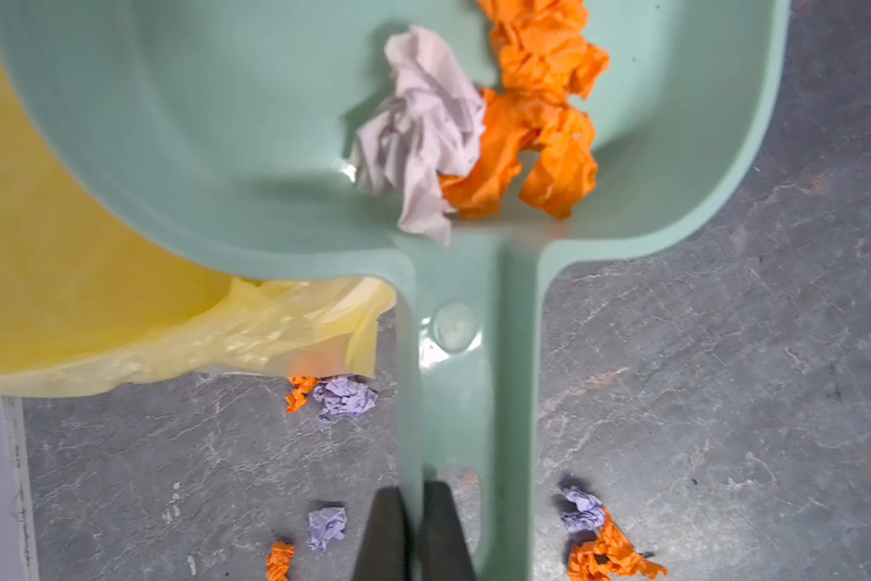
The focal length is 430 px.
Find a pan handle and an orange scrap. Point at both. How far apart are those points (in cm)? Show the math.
Pan handle: pixel (469, 308), depth: about 9.0 cm
Orange scrap: pixel (592, 573), depth: about 35.1 cm
Offset across the image: about 26.5 cm
Depth offset = 35.1 - 9.0 = 26.1 cm
Distance = sqrt(offset across the image^2 + depth offset^2) = sqrt(26.5^2 + 26.1^2) = 37.2 cm
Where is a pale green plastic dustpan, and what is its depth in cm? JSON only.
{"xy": [194, 22], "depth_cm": 9.0}
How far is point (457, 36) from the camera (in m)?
0.11
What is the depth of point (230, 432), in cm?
41.7
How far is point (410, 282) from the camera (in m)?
0.08
